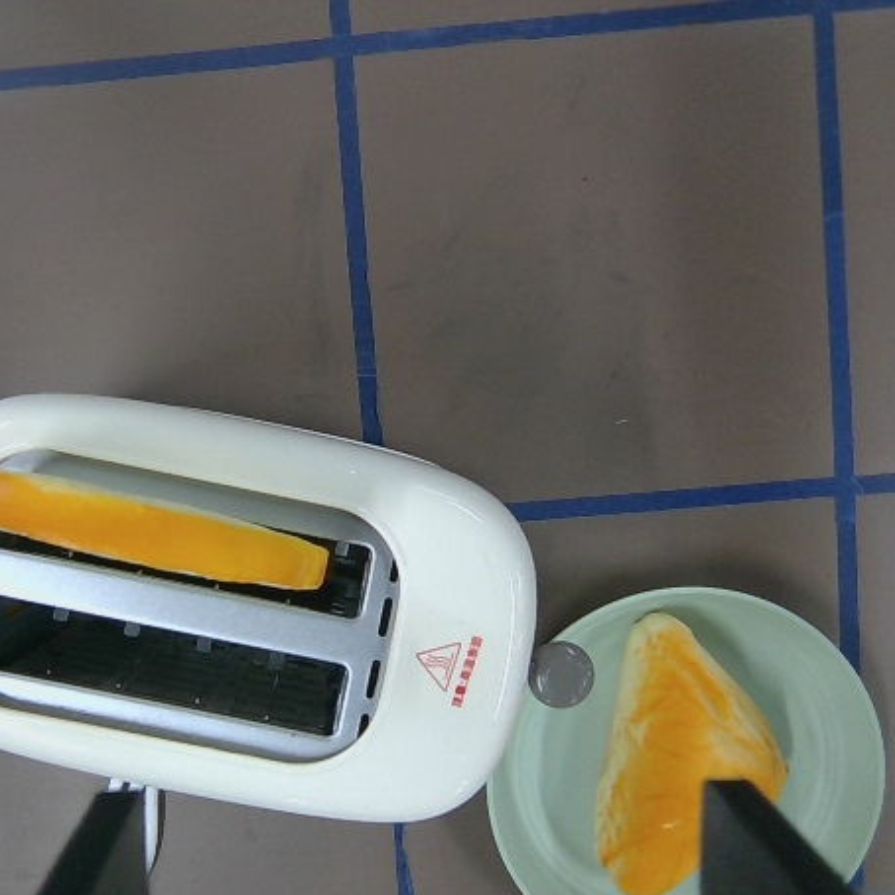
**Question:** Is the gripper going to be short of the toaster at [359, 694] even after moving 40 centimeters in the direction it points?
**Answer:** No.

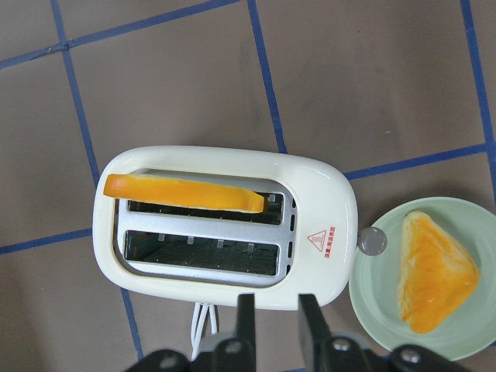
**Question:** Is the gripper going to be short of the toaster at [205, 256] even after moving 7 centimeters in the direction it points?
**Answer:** Yes.

